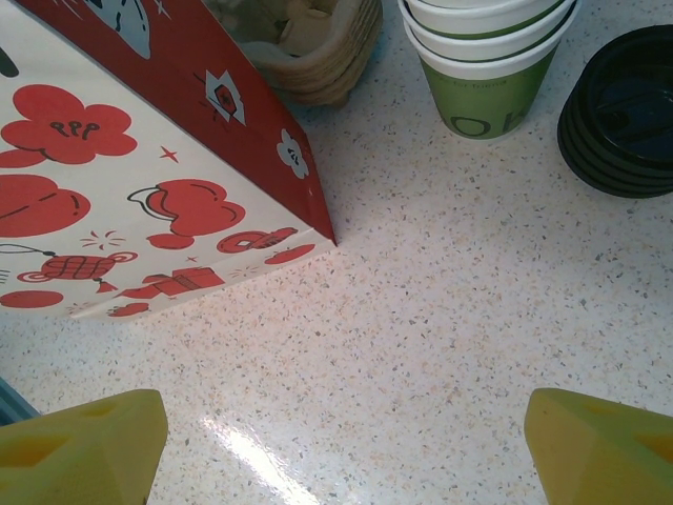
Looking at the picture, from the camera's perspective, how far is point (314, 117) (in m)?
0.36

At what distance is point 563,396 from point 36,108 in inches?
6.43

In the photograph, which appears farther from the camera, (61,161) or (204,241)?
(204,241)

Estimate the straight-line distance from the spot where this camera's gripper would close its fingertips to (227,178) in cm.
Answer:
13.3

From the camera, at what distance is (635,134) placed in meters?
0.24

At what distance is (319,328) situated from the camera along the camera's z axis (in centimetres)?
31.2

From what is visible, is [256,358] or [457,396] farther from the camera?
[256,358]

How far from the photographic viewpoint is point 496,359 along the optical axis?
0.27m

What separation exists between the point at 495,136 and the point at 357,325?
16.7 centimetres

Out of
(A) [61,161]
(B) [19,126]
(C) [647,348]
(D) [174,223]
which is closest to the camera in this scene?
(B) [19,126]

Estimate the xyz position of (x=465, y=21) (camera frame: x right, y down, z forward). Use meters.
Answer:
(0.056, -0.104, 0.181)

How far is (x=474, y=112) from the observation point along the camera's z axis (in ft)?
0.84

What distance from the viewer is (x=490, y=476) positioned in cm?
25.6

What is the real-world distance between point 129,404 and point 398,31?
36.3cm

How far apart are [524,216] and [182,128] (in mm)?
231

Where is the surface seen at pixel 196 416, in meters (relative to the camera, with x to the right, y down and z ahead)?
(-0.113, 0.127, 0.326)

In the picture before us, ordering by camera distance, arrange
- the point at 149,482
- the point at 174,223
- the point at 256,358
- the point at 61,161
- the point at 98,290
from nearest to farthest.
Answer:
the point at 149,482
the point at 61,161
the point at 174,223
the point at 98,290
the point at 256,358

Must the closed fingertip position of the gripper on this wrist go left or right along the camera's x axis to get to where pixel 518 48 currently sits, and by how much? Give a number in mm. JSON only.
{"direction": "right", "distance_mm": 85}

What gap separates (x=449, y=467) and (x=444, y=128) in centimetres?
24.2

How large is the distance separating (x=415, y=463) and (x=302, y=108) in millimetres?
295

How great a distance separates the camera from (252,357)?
1.059 feet

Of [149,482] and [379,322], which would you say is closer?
[149,482]

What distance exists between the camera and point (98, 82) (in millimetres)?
123

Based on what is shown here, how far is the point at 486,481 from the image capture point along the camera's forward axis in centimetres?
25.6

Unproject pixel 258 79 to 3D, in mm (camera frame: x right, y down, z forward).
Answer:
(-51, -112, 259)

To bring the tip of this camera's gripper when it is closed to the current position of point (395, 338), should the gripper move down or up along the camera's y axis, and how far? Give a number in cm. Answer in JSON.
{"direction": "down", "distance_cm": 2.3}

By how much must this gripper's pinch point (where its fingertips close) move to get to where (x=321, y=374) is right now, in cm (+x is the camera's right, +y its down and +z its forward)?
(-1.4, 5.2, 21.0)
